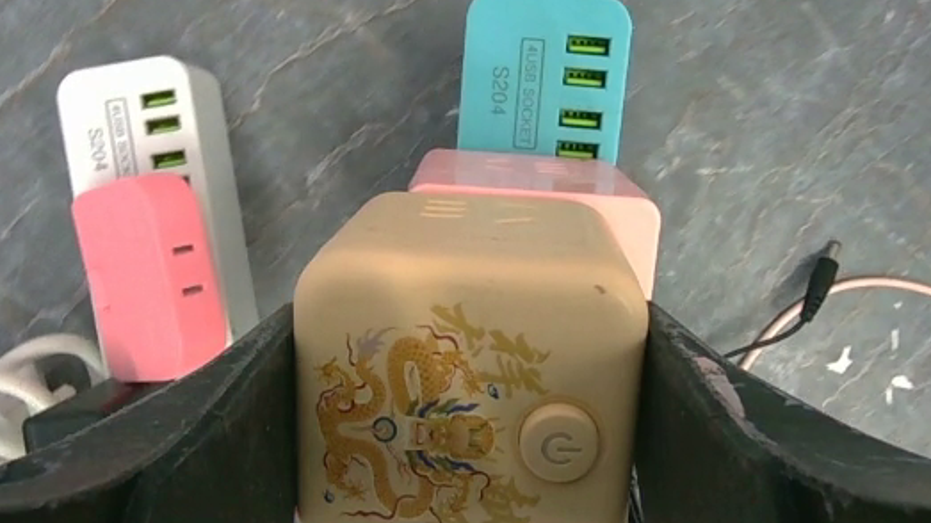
1. Tell me which of the round power button at [558, 433] and the pale pink socket block at [458, 173] is more distant from the lens. Use a full sentence.
Between the round power button at [558, 433] and the pale pink socket block at [458, 173], the greater distance from the camera belongs to the pale pink socket block.
2. How far into the scene is the teal USB charger at [547, 36], counting from the camera? Use a full sentence.
Measured from the camera, the teal USB charger at [547, 36] is 0.224 meters away.
3. Grasp planning: width of the round power button at [558, 433]? Use a full sentence.
A grasp on the round power button at [558, 433] requires a jaw opening of about 0.012 meters.
